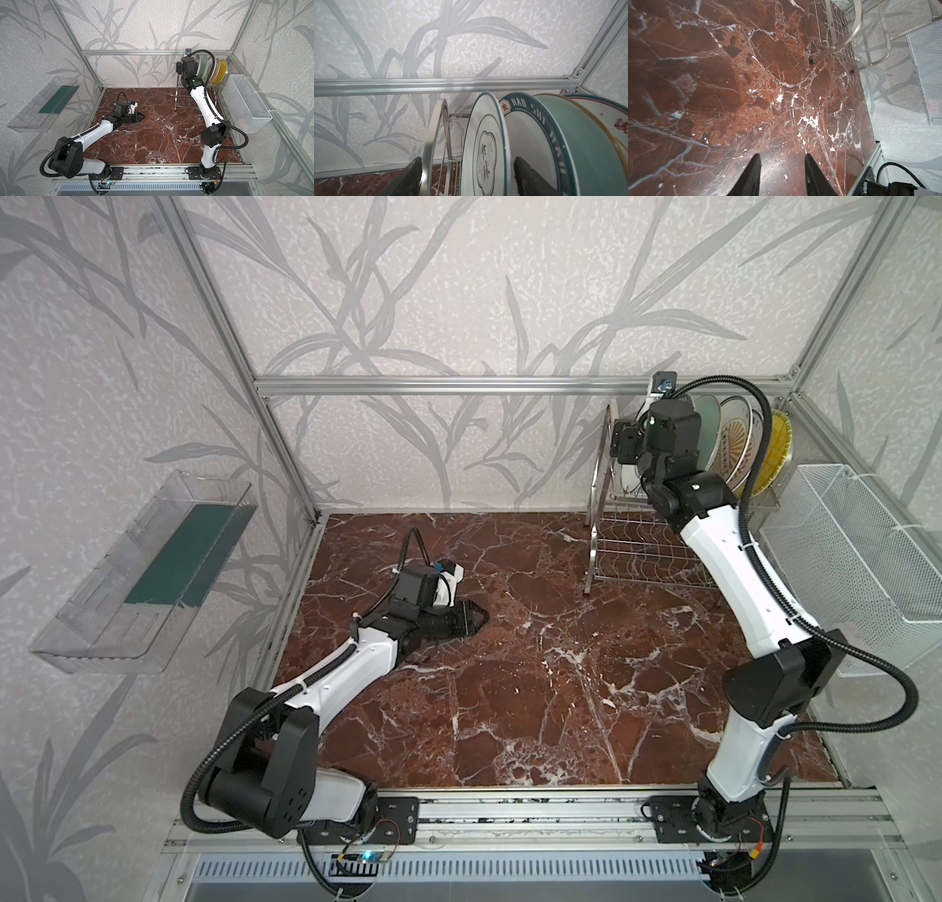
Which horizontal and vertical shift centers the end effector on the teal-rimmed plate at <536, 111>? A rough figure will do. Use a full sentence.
Aiming the tool tip at the teal-rimmed plate at <536, 111> without moving forward requires 9 cm to the right and 2 cm up.
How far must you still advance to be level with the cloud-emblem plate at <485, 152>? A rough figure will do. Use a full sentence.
The remaining forward travel before the fingers are even with the cloud-emblem plate at <485, 152> is 6 cm.
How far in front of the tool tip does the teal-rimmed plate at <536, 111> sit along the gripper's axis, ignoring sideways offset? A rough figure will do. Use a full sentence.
The axial distance from the jaws to the teal-rimmed plate at <536, 111> is 5 cm.
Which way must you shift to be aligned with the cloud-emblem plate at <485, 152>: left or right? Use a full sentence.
With respect to the fingers, the cloud-emblem plate at <485, 152> is located on the right.
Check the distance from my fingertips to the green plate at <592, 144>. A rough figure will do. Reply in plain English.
Straight-line range from the fingertips to the green plate at <592, 144>: 12 cm.
